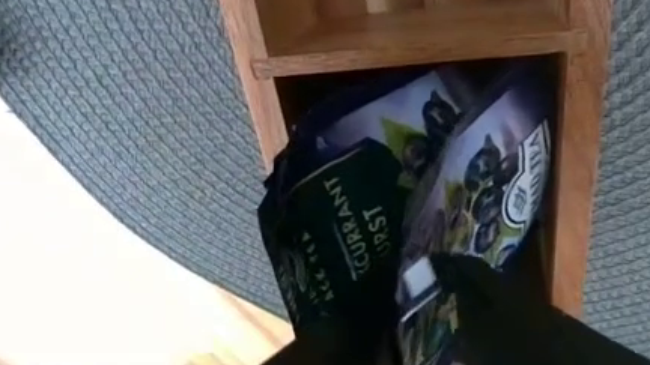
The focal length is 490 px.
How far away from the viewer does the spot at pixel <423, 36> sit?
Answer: ~10.2 cm
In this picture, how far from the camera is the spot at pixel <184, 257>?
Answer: ~22.3 cm
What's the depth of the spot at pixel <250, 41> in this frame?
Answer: ~10.9 cm
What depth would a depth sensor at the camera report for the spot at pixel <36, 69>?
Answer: ~19.3 cm
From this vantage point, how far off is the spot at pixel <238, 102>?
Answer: ~17.5 cm
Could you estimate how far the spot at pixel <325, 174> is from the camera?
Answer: ~9.7 cm
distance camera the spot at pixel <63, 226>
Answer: ~23.6 cm
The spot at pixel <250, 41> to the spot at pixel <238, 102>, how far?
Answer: ~6.8 cm
